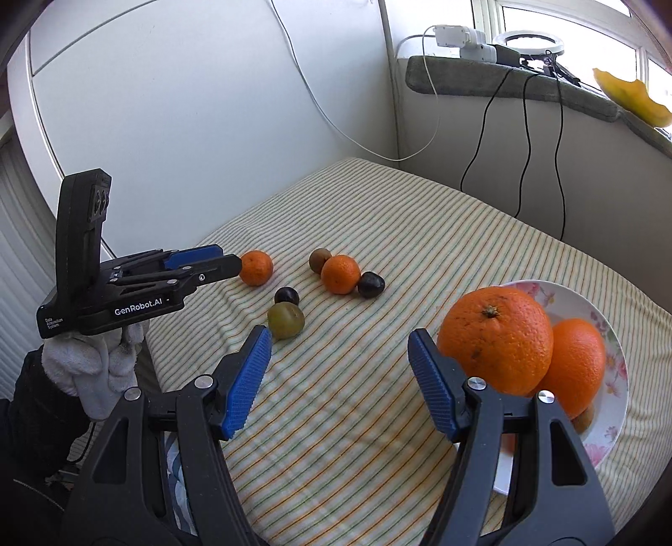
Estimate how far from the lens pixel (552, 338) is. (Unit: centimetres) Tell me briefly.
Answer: Estimated at 10.3 cm.
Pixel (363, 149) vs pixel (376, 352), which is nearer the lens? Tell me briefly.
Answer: Pretty sure it's pixel (376, 352).
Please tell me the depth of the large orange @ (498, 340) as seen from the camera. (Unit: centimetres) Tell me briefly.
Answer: Depth: 10.5 cm.
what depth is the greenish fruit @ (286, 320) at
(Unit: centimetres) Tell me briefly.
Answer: Estimated at 21.2 cm.
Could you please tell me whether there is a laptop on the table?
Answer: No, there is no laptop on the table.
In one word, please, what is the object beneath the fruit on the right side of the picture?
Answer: Plate
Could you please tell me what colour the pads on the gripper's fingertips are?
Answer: Blue
